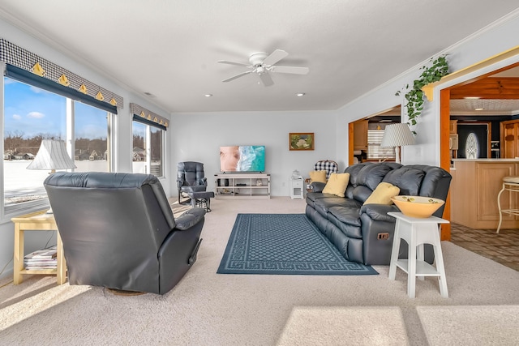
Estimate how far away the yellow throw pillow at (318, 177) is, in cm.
600.4
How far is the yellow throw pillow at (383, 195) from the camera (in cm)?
258.4
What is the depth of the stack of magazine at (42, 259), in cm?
213.7
